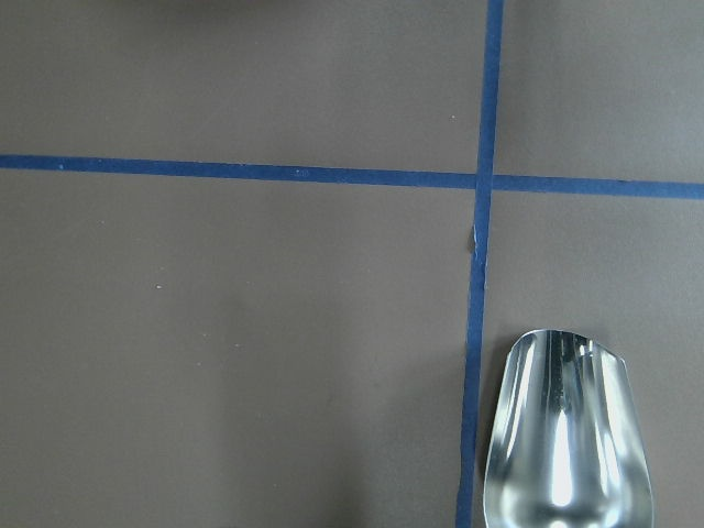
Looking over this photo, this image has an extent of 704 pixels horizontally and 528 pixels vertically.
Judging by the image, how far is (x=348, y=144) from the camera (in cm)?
33.6

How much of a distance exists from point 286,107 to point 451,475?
10.52 inches

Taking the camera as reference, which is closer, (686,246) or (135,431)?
(686,246)

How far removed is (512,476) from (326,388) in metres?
0.128

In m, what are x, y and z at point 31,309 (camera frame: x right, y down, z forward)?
(-0.224, 0.033, 0.353)

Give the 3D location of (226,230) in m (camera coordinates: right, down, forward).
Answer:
(-0.086, -0.021, 0.342)

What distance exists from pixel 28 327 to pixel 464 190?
12.33 inches

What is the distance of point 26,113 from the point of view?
350mm

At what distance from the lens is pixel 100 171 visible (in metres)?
0.347

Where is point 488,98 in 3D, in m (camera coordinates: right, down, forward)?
(0.088, -0.106, 0.329)

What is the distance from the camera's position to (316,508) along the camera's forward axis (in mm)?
342

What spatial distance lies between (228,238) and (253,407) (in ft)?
0.379

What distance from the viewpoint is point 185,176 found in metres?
0.343

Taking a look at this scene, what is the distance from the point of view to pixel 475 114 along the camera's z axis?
12.97 inches

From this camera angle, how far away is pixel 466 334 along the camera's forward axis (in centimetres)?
33.3

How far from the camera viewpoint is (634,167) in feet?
1.063

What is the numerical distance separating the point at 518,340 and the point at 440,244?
7.8cm

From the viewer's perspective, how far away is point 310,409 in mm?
341

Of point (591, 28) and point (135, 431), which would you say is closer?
point (591, 28)

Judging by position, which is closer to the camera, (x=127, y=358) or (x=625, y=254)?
(x=625, y=254)
